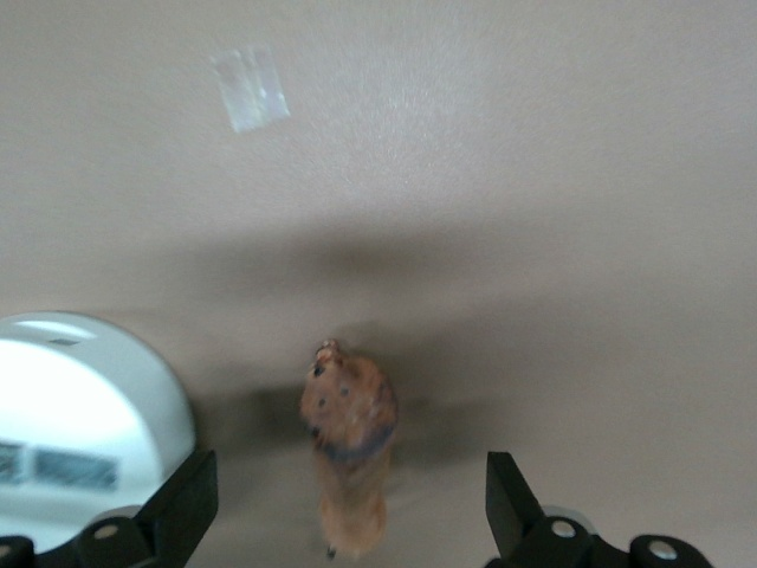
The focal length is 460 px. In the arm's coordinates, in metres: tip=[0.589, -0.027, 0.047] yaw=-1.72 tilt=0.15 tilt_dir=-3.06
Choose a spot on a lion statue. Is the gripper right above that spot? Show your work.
Lion statue: pixel (350, 450)
Going straight down, the gripper lands at: (353, 462)
Gap right in the picture ≈ 0.000 m
Gap up in the picture ≈ 0.016 m
Picture right, in the arm's axes = (cos(yaw), sin(yaw)) = (cos(-1.72), sin(-1.72)) = (-0.149, -0.989)
Picture up, in the arm's axes = (-sin(yaw), cos(yaw)) = (0.989, -0.149)
Move = gap right · picture right + gap up · picture up = 0.000 · (-0.149, -0.989) + 0.016 · (0.989, -0.149) = (0.016, -0.002) m
Goal = tip + move = (0.589, -0.027) + (0.016, -0.002) = (0.605, -0.029) m
Length of the move = √(0.016² + (-0.002)²) = 0.016 m
Lined up (within 0.02 m)? 0.016 < 0.02, so yes
